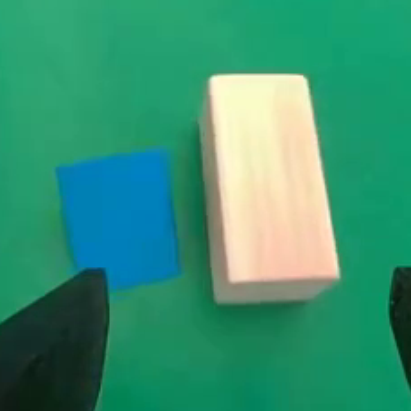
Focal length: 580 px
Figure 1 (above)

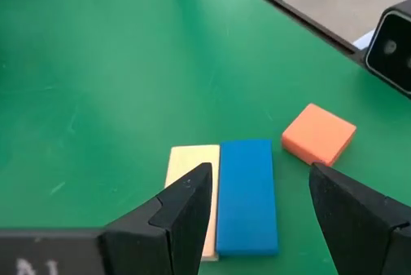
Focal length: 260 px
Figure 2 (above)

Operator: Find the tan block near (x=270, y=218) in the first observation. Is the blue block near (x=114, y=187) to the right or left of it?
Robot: left
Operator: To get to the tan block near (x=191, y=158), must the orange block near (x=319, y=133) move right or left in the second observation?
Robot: left
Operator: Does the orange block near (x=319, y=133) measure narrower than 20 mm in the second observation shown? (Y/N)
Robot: N
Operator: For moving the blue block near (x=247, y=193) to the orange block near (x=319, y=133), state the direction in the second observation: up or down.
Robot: up
